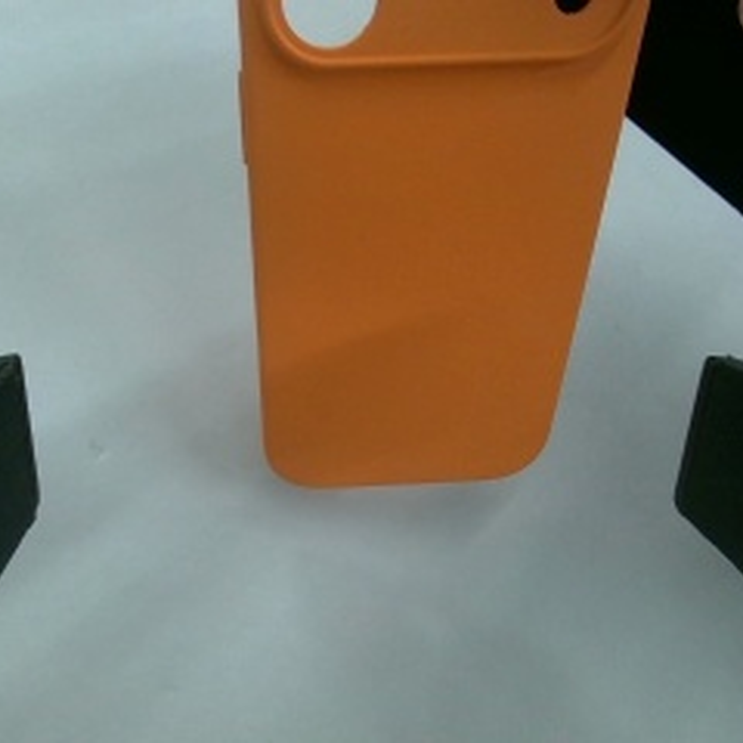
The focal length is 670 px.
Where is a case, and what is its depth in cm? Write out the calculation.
Position in the image: (425, 246)
Edges: (252, 244), (592, 244)
Span in the image = 592 - 252 = 340 px
Actual span ≈ 7.4 cm
Depth = focal length × actual span / span in the image = 670 × 7.4 / 340 = 14.6 cm
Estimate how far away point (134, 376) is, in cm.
20.8
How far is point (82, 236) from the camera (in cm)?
22.7
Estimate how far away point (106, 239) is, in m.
0.23
